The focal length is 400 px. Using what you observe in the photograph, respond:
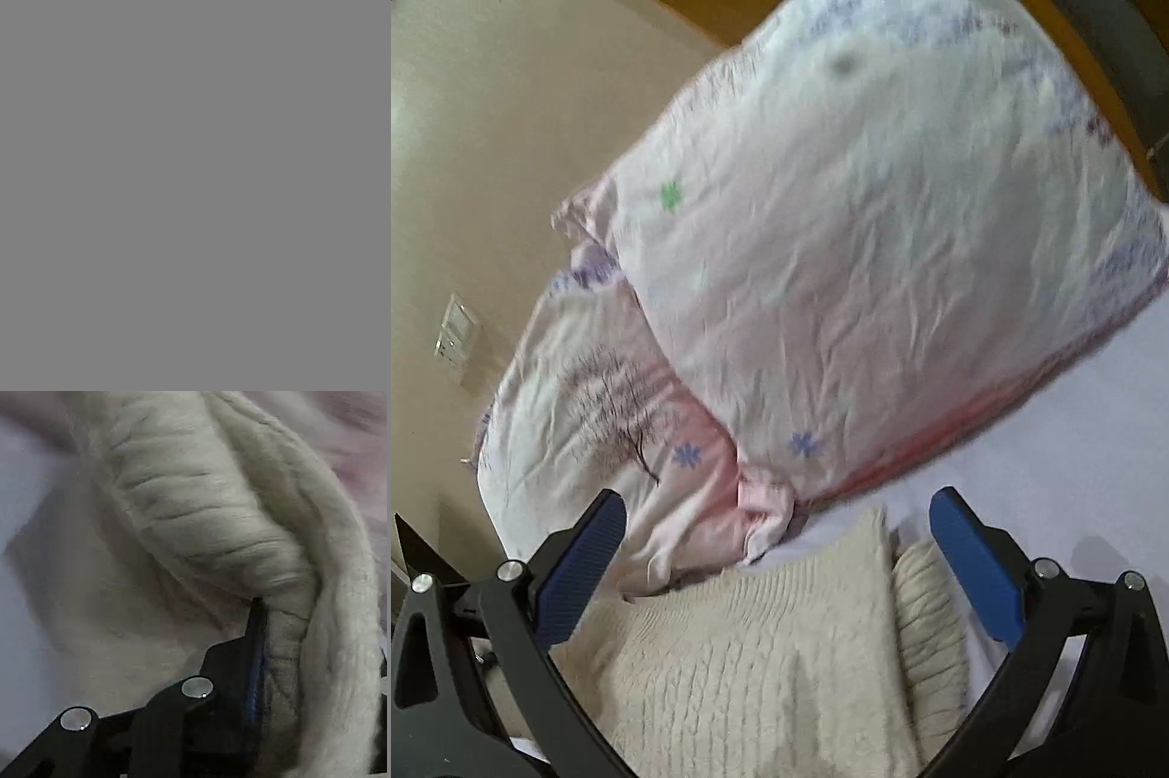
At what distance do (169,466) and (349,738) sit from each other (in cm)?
8.3

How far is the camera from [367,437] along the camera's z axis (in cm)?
34.1

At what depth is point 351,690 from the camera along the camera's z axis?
77mm

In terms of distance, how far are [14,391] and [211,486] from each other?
0.184 meters

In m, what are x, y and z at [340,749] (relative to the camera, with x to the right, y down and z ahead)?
(0.027, 0.034, 0.071)

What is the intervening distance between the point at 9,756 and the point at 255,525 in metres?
0.173

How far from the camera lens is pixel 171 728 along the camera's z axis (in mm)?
75

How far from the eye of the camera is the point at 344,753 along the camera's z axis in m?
0.071

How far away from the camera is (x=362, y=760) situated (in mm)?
70

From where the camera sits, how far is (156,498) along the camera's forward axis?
0.371 feet

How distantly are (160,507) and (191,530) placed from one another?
1.2cm

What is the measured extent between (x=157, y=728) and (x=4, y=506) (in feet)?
0.629

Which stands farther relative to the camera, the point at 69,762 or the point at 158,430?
the point at 158,430

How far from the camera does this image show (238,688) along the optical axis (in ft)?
0.278

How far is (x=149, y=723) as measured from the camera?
77mm

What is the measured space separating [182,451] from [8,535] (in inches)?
5.96

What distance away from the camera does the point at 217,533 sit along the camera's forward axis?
0.109 m

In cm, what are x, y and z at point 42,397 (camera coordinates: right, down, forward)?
(-10.1, -10.8, 22.0)

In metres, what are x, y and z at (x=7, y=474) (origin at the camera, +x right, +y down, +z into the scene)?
(-0.119, -0.060, 0.224)
